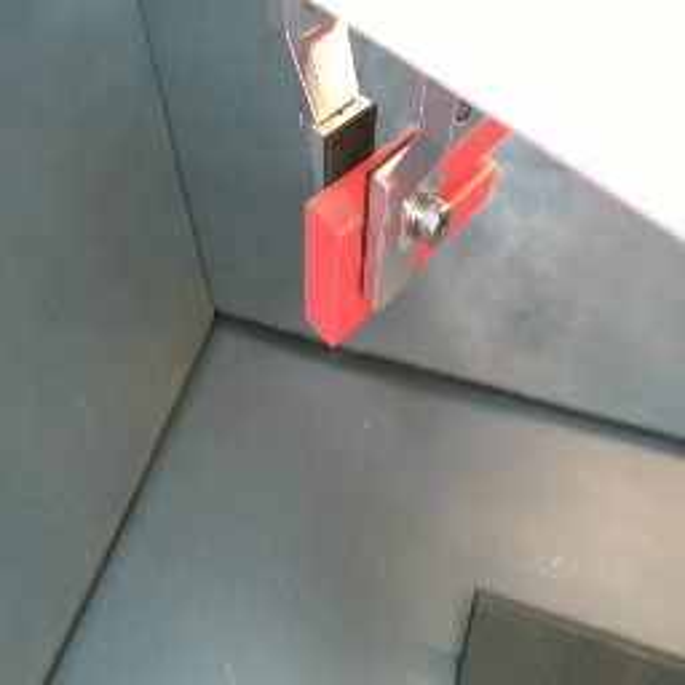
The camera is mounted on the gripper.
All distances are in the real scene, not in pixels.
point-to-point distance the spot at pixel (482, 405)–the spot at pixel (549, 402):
4.6 cm
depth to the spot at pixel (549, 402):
29.7 cm
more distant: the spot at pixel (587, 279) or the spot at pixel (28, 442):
the spot at pixel (587, 279)
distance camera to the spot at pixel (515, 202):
29.2 cm
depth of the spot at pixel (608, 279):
28.4 cm
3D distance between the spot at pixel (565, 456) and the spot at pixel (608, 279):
9.5 cm
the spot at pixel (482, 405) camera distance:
30.5 cm
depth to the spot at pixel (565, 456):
28.5 cm
